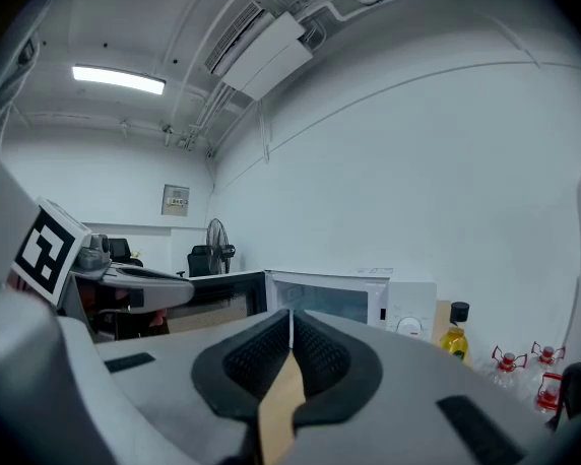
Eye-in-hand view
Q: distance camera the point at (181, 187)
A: 2.330 m
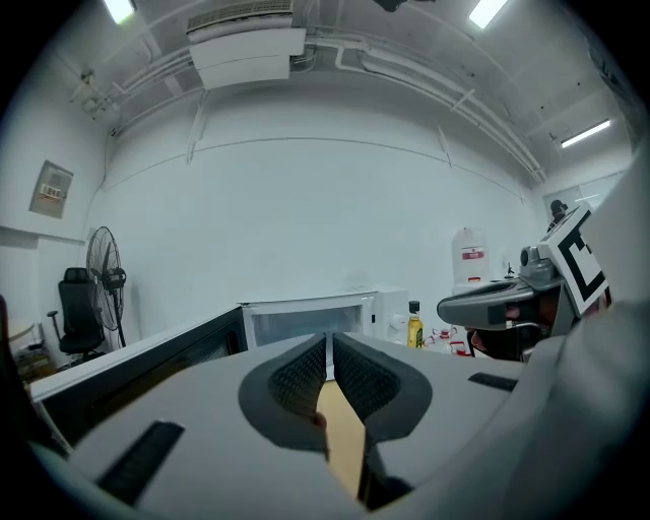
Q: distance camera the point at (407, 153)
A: 1.204 m
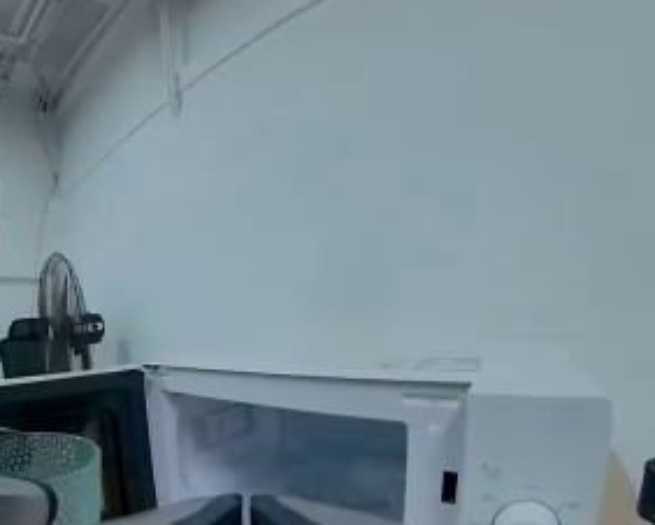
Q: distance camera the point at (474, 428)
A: 0.181 m
